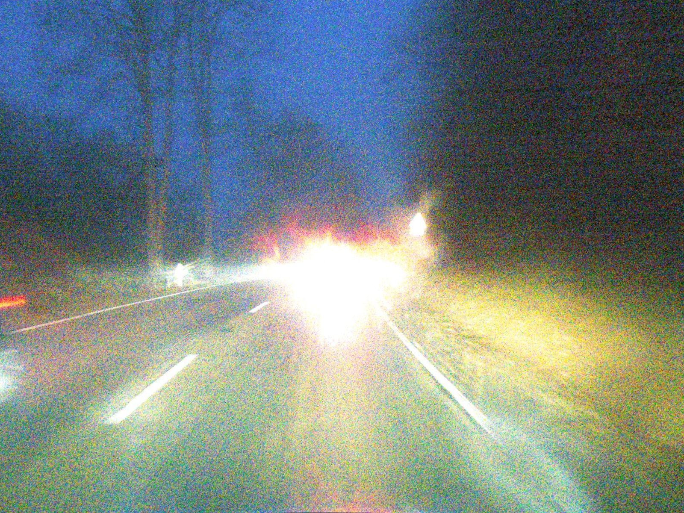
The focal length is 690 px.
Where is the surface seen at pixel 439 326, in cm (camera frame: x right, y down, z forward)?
(188, 130, 1343)

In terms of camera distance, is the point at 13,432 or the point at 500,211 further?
the point at 500,211

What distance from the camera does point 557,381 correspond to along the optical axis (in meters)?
7.80

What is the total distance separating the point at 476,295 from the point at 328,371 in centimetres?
800

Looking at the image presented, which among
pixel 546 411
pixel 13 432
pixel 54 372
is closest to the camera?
pixel 13 432

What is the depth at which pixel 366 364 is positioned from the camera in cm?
977

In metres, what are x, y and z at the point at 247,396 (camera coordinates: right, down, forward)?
(-1.01, 1.43, 7.35)

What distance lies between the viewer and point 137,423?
6.34m

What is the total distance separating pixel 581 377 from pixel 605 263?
13.2 feet

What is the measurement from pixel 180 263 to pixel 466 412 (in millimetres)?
22177

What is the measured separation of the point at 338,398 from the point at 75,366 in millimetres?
3571

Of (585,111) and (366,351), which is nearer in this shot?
(366,351)

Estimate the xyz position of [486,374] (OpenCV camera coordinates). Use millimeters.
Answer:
(1769, 1371, 8507)

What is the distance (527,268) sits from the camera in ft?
50.8

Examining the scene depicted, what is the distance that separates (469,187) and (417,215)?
2857 millimetres

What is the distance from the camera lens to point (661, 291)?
8852 millimetres

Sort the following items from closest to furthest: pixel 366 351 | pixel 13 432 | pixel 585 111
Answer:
pixel 13 432, pixel 366 351, pixel 585 111

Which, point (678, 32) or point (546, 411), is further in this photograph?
point (546, 411)

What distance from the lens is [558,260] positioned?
14026 mm

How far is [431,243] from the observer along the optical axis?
3461cm

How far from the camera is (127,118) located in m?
39.0

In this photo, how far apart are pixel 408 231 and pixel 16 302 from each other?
95.2 feet

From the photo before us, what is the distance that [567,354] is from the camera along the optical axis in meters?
8.85
